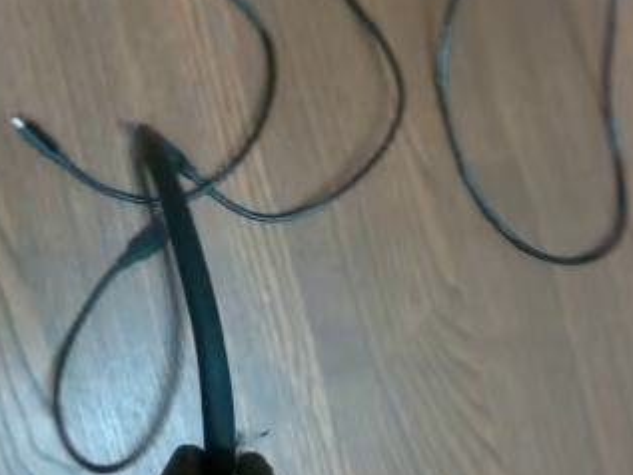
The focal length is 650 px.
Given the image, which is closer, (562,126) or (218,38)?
(218,38)

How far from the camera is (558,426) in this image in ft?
1.691

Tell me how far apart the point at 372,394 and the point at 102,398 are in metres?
0.180

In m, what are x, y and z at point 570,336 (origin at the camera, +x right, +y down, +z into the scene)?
(0.193, 0.077, 0.527)

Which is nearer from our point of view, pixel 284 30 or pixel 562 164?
pixel 284 30

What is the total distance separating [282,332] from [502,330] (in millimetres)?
177

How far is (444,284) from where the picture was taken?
1.564ft

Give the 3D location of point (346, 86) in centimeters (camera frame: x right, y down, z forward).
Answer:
(1.9, -10.3, 45.2)

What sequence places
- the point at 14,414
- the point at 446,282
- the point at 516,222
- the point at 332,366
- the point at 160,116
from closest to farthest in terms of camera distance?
1. the point at 14,414
2. the point at 160,116
3. the point at 332,366
4. the point at 446,282
5. the point at 516,222

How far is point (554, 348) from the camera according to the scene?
519mm

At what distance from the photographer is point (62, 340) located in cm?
35.6

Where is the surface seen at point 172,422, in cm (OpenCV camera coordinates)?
(-8.7, 11.1, 38.1)

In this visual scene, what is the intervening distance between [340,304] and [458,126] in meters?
0.161

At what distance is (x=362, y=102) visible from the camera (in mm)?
457

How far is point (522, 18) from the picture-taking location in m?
0.528

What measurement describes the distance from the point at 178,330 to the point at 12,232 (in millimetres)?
113

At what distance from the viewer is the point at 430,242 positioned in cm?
47.4

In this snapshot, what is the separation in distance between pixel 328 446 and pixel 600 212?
294mm

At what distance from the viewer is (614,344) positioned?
0.547 m

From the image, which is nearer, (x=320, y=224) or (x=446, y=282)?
(x=320, y=224)

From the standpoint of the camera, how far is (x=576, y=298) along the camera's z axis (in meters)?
0.532

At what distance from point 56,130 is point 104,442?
184 millimetres

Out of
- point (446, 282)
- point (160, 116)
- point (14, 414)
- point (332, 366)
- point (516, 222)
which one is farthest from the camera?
point (516, 222)
